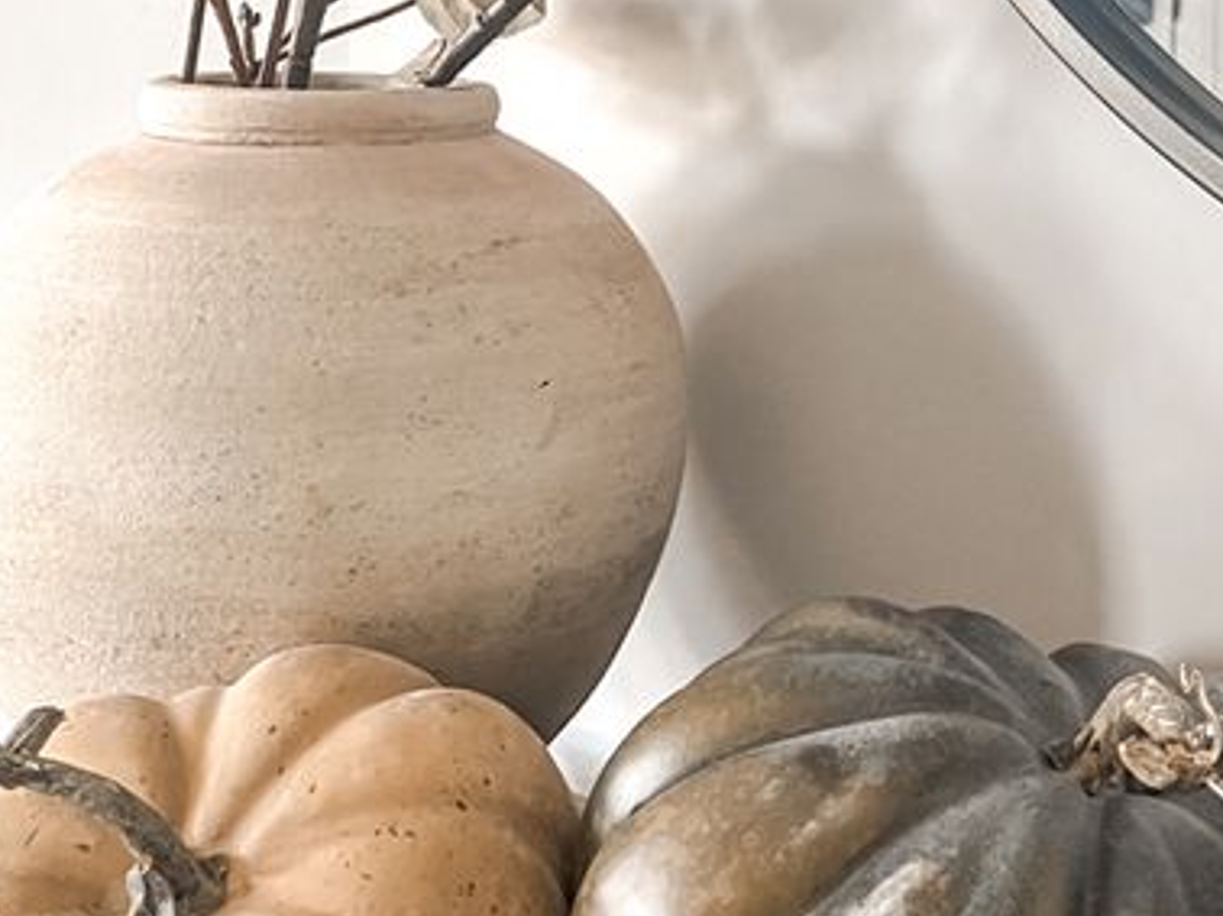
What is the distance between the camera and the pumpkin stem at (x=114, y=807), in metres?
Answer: 0.834m.
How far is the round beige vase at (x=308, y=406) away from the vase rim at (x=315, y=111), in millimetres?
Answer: 83mm.
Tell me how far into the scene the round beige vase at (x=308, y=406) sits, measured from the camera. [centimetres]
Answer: 96.5cm.
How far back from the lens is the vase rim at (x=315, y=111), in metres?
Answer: 1.004m.
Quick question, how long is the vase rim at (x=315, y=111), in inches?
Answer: 3.7in.
